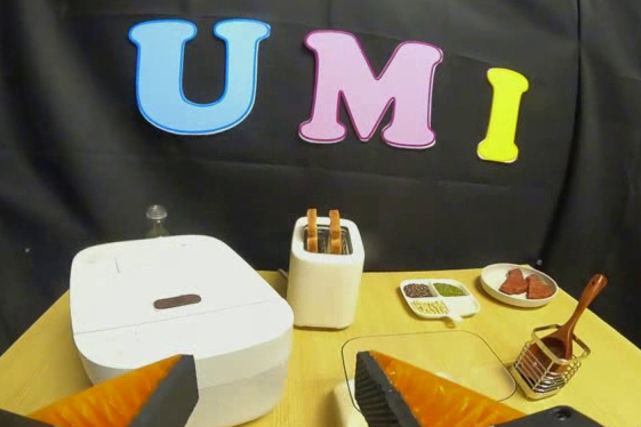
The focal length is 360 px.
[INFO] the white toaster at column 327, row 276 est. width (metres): 0.122
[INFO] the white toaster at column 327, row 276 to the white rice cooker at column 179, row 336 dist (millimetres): 321
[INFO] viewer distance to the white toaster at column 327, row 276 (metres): 0.568
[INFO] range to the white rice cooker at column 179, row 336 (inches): 11.7
